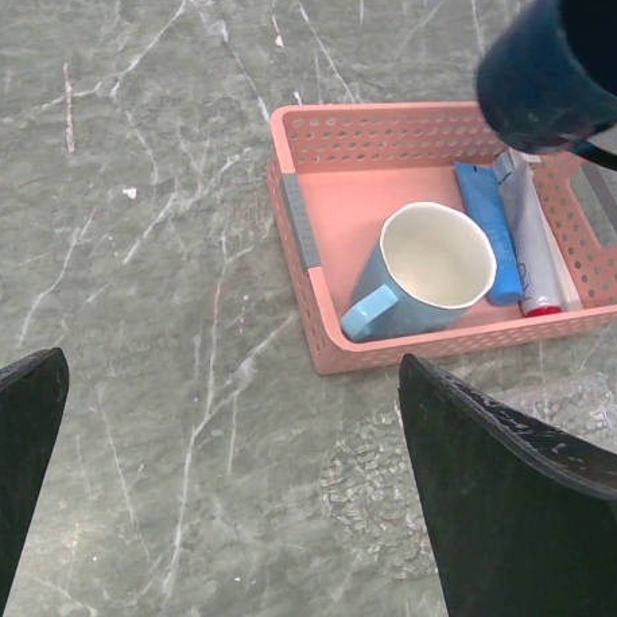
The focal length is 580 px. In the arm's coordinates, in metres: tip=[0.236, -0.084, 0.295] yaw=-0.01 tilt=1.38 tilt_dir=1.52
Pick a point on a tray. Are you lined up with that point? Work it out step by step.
Tray: at (364, 158)
Where the gripper would land if it went straight down: (160, 514)
Error right in the image ≈ 0.159 m
Error up in the image ≈ 0.313 m
Image right, in the arm's axes = (cos(yaw), sin(yaw)) = (cos(-0.01), sin(-0.01)) = (1.000, -0.010)
Image up, in the arm's axes = (-sin(yaw), cos(yaw)) = (0.010, 1.000)
Move = error right * image right + error up * image up = 0.159 * (1.000, -0.010) + 0.313 * (0.010, 1.000) = (0.162, 0.311) m
Target = tip + move = (0.236, -0.084) + (0.162, 0.311) = (0.398, 0.227) m
Length of the move = sqrt(0.162^2 + 0.311^2) = 0.351 m
Lined up (within 0.02 m)? 0.351 >= 0.02, so no
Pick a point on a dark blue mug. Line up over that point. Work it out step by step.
Dark blue mug: at (575, 77)
Where the gripper would land if it went straight down: (160, 514)
Error right in the image ≈ 0.174 m
Error up in the image ≈ 0.179 m
Image right, in the arm's axes = (cos(yaw), sin(yaw)) = (cos(-0.01), sin(-0.01)) = (1.000, -0.010)
Image up, in the arm's axes = (-sin(yaw), cos(yaw)) = (0.010, 1.000)
Move = error right * image right + error up * image up = 0.174 * (1.000, -0.010) + 0.179 * (0.010, 1.000) = (0.176, 0.177) m
Target = tip + move = (0.236, -0.084) + (0.176, 0.177) = (0.412, 0.093) m
Length of the move = sqrt(0.176^2 + 0.177^2) = 0.250 m
Already lined up (within 0.02 m)? 0.250 >= 0.02, so no
